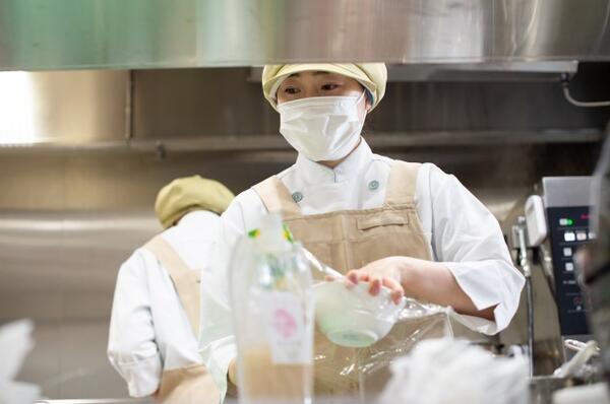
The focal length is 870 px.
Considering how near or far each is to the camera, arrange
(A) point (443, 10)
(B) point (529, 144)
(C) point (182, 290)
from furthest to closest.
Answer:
(B) point (529, 144) → (C) point (182, 290) → (A) point (443, 10)

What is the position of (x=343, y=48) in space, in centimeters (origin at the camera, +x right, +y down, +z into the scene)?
(6, -24, 136)

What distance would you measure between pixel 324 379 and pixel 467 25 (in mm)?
602

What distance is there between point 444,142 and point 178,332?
1.19 metres

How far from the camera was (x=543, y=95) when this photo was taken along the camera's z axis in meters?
3.31

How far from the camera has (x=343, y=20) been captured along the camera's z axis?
53.7 inches

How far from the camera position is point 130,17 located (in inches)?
54.3

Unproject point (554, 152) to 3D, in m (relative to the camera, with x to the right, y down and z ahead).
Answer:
(0.92, -0.18, 3.18)

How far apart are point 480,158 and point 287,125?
158 centimetres

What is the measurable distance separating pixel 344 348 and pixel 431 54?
0.48 meters

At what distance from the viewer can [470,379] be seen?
2.64 feet

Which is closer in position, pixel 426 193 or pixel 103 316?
pixel 426 193

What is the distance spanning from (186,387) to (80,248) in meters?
1.04

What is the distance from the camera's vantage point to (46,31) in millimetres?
1382

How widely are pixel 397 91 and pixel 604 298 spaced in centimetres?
251

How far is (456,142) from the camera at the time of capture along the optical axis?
3.03 metres

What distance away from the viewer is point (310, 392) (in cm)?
99

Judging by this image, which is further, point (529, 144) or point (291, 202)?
point (529, 144)

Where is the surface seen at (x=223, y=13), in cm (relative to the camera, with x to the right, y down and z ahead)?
(-13, -30, 137)

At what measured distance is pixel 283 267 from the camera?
38.9 inches

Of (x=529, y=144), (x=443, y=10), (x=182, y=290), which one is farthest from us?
(x=529, y=144)

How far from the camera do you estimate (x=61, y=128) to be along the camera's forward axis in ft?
10.5
